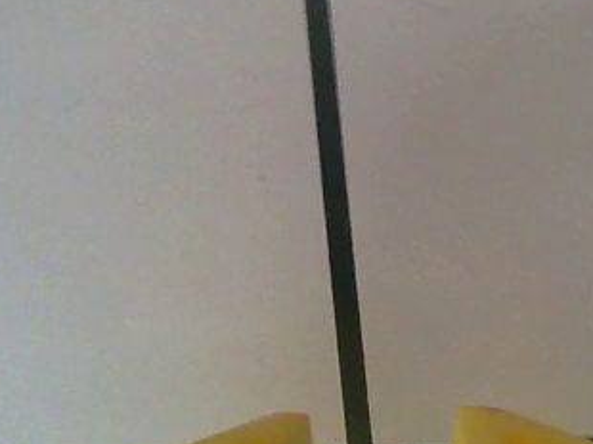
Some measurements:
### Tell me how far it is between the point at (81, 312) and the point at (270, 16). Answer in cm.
5.7 centimetres

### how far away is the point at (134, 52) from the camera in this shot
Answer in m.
0.123 metres

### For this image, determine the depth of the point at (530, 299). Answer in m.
0.114 metres

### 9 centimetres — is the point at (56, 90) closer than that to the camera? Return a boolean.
false

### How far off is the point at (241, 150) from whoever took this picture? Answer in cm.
12.1 centimetres

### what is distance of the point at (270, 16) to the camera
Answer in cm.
11.9 centimetres

